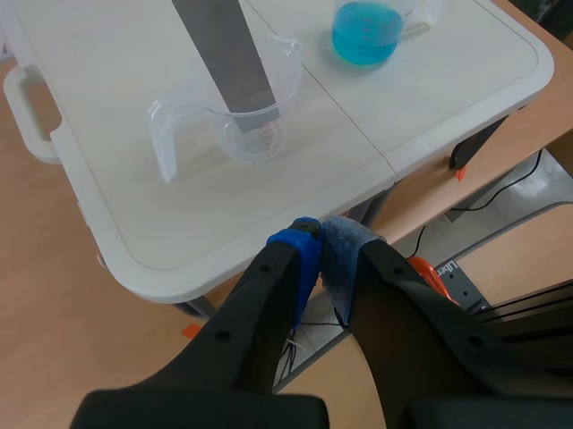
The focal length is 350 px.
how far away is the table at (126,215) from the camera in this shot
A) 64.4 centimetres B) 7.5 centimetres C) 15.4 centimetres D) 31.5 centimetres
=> D
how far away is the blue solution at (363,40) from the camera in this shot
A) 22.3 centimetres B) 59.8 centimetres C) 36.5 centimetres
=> C
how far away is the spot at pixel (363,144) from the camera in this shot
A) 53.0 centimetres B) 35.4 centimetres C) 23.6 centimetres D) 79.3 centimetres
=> B
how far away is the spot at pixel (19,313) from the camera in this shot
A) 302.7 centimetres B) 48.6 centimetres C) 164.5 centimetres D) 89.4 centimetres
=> B
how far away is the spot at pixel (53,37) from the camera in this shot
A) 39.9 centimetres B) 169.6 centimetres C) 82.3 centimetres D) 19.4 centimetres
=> A
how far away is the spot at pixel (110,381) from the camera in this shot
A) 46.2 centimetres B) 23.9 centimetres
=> A
